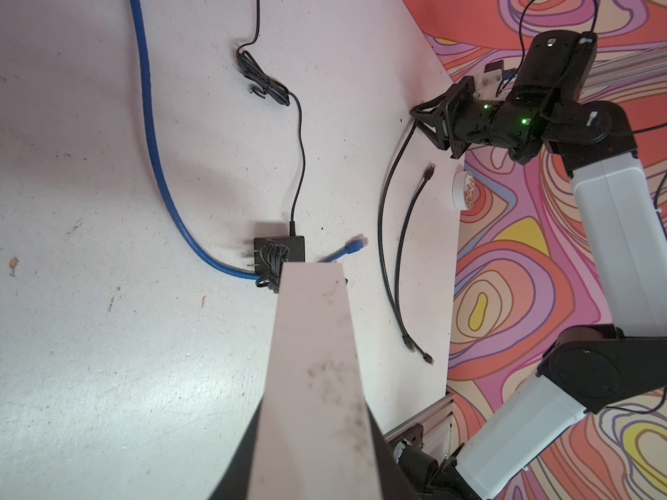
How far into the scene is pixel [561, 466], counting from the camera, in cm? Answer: 63.0cm
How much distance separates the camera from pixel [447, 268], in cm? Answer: 69.5cm
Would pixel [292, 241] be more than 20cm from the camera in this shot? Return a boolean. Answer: true
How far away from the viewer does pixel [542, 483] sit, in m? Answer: 0.647m
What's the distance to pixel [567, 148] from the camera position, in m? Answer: 0.354m
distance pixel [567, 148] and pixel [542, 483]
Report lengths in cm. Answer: 67.2cm
